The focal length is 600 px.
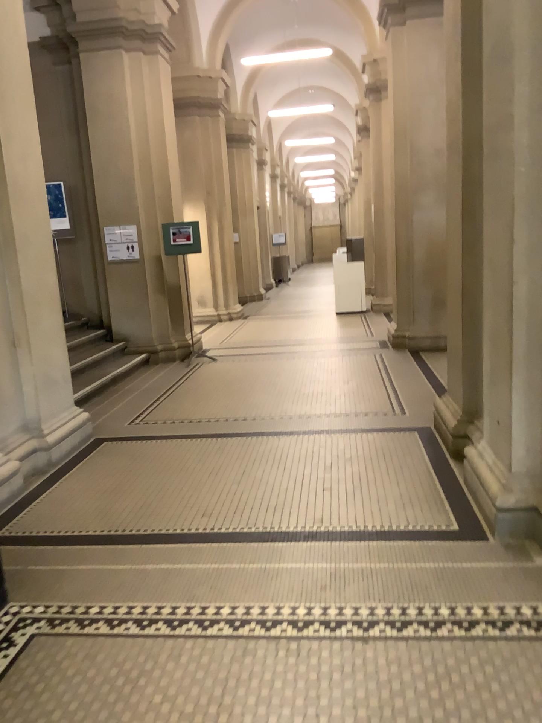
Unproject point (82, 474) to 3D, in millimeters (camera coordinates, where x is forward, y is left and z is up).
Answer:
(4047, 1286, -778)

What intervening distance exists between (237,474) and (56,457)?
135cm

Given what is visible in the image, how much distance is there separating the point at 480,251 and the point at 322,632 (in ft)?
7.38

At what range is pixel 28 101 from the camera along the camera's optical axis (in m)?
4.10

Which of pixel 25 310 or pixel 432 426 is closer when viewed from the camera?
pixel 25 310

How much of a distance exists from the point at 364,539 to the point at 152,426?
2.49m

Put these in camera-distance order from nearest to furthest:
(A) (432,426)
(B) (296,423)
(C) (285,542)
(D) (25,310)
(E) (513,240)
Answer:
(E) (513,240), (C) (285,542), (D) (25,310), (A) (432,426), (B) (296,423)

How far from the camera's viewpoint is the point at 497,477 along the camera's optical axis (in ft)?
9.71

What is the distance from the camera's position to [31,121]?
4.10 metres

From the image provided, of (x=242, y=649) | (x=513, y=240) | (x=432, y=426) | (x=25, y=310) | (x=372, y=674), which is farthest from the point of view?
(x=432, y=426)

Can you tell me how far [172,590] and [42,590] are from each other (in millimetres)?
581

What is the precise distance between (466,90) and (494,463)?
2.21 meters

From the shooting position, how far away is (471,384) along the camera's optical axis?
11.6 ft

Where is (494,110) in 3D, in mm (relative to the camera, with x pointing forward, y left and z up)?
(2738, -1015, 1140)

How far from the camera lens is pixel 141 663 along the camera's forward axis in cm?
216

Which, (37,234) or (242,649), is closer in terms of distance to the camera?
(242,649)

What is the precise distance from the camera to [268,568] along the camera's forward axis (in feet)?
9.04

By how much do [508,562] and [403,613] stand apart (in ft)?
2.05

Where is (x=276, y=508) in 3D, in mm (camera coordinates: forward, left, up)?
(3365, -26, -837)

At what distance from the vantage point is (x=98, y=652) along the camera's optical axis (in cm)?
223

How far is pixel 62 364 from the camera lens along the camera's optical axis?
4574mm

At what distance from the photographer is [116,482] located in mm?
3861
